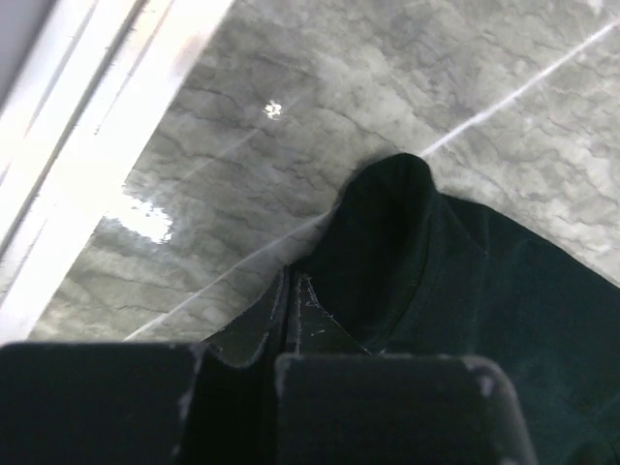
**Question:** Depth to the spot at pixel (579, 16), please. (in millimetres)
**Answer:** The spot at pixel (579, 16) sits about 139 mm away.

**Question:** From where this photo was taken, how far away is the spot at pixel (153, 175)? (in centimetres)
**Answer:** It's roughly 13.1 cm from the lens.

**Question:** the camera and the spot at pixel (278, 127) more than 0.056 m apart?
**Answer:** yes

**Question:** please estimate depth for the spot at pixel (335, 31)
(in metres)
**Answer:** Estimated at 0.125 m.

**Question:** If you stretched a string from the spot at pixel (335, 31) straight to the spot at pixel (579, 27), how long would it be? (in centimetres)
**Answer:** Looks like 9.4 cm.

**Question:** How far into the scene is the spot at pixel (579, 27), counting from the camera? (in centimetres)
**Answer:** The camera is 14.0 cm from the spot at pixel (579, 27).

